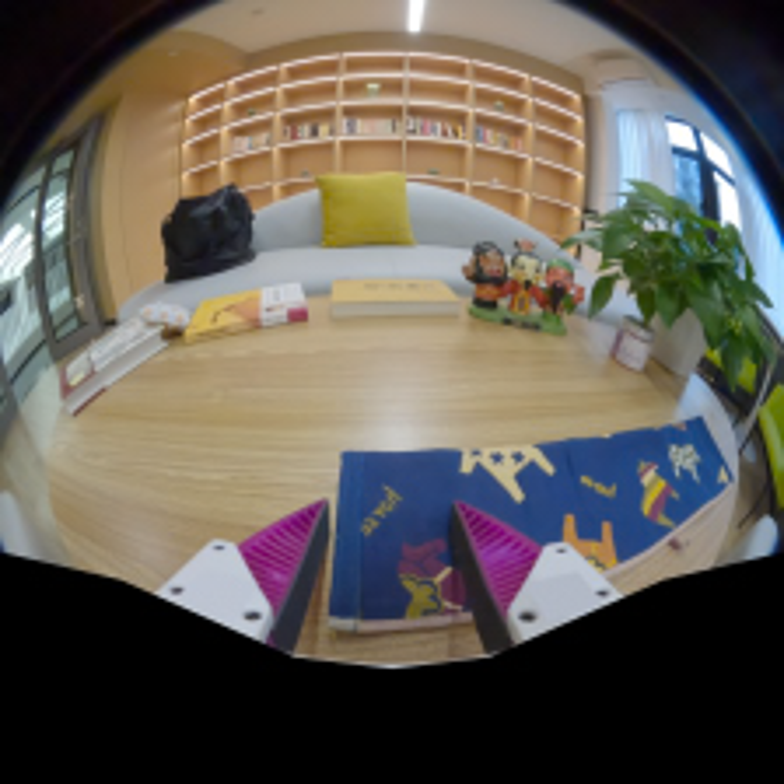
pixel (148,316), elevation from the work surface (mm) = 56
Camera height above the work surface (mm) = 188
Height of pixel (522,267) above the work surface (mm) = 94
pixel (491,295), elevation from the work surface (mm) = 38
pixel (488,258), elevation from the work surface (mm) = 99
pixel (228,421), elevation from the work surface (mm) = 0
